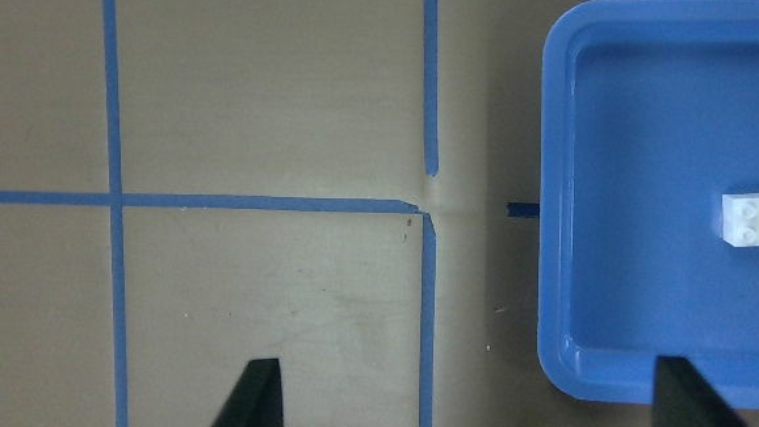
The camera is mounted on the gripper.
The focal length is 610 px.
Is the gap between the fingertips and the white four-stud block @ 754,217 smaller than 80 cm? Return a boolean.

true

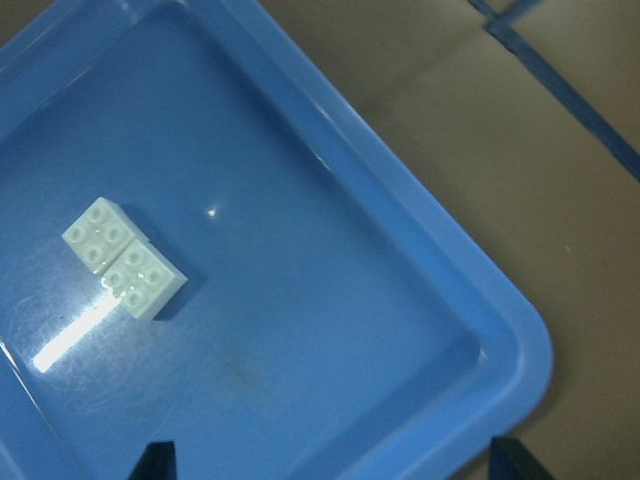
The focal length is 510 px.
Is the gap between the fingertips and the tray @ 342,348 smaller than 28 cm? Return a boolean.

true

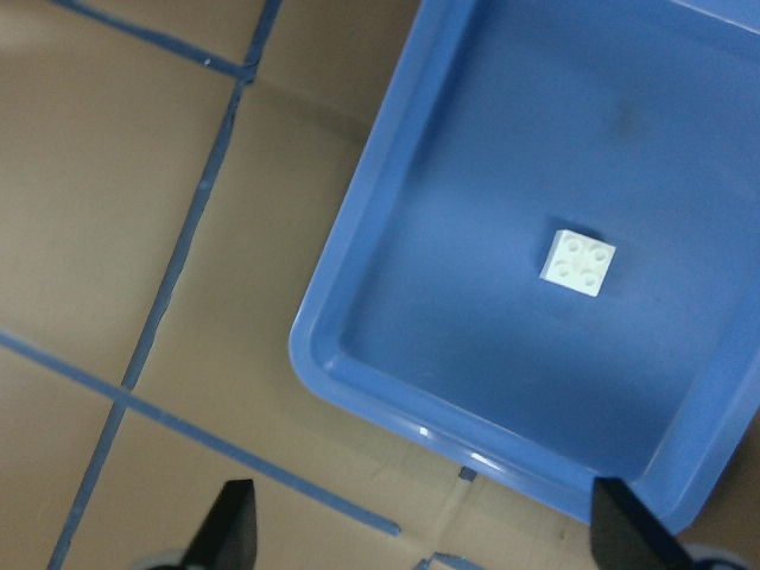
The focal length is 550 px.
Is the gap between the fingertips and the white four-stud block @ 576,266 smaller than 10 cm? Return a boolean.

false

